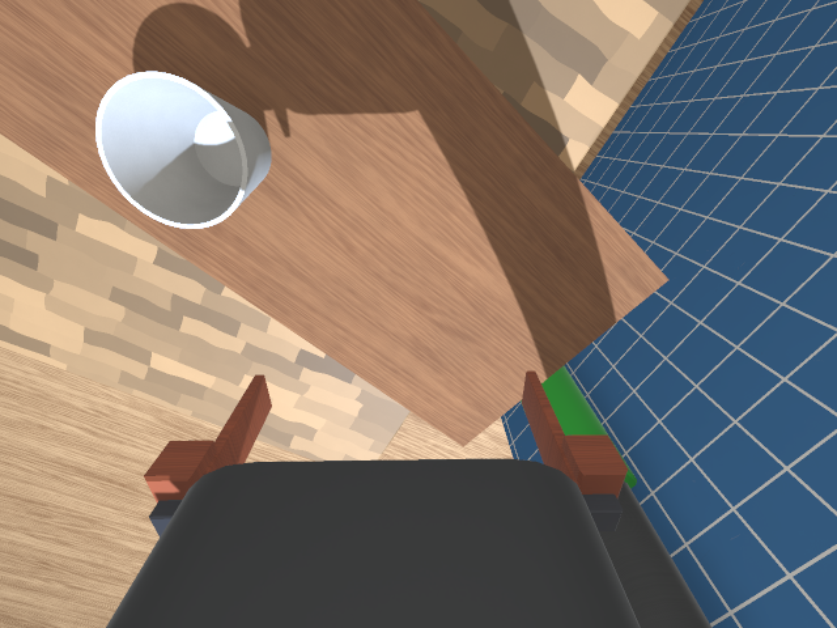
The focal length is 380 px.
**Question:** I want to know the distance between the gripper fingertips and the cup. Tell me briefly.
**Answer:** 24.7 cm from the fingertips.

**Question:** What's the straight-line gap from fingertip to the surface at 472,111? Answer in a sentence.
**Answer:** Distance is 22.4 cm.

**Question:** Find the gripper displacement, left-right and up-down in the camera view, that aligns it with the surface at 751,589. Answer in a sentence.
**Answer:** Move 27.7 cm to the right and 23.3 cm down to align with the surface at 751,589.

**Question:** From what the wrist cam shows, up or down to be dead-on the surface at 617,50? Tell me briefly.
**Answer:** Up, as the camera sees it.

